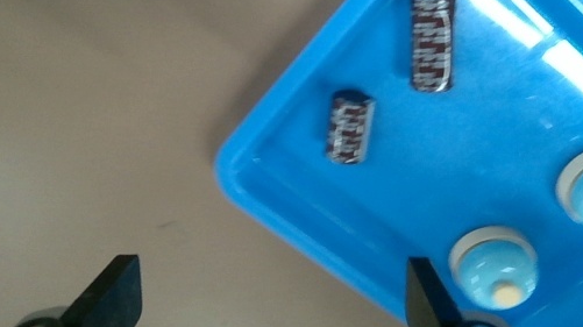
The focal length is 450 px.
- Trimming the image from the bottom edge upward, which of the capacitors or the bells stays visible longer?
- the capacitors
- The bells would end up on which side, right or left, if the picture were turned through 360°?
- right
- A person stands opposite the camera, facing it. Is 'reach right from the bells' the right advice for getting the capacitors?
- yes
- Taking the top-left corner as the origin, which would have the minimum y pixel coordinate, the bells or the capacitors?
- the capacitors
